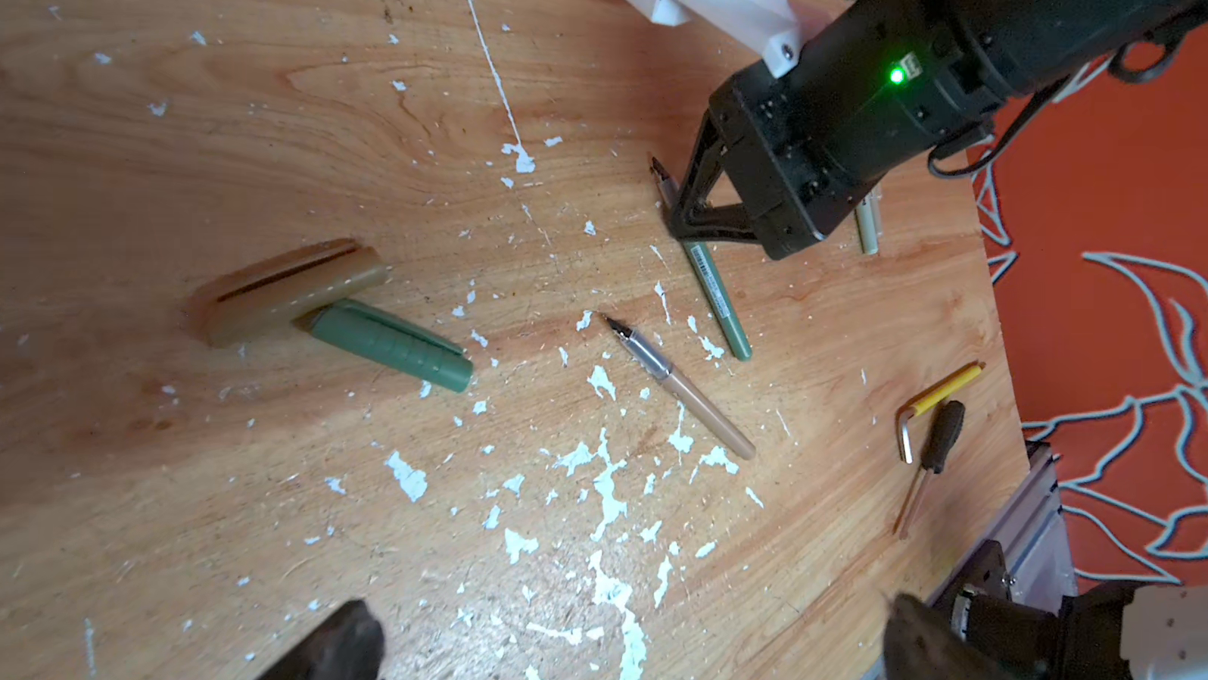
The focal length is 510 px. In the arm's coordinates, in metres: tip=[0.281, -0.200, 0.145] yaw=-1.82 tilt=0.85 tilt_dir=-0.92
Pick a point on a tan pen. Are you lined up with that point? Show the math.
Tan pen: pixel (683, 391)
Spot straight below the gripper: (421, 522)
Error right in the picture ~ 0.131 m
Error up in the picture ~ 0.051 m
Picture right, in the arm's axes = (cos(yaw), sin(yaw)) = (cos(-1.82), sin(-1.82)) = (-0.247, -0.969)
Picture up, in the arm's axes = (-sin(yaw), cos(yaw)) = (0.969, -0.247)
Move = error right * picture right + error up * picture up = 0.131 * (-0.247, -0.969) + 0.051 * (0.969, -0.247) = (0.017, -0.140) m
New position = tip + move = (0.281, -0.200) + (0.017, -0.140) = (0.298, -0.340) m
Length of the move = sqrt(0.017**2 + (-0.140)**2) = 0.141 m
Lined up (within 0.02 m)? 0.141 >= 0.02, so no
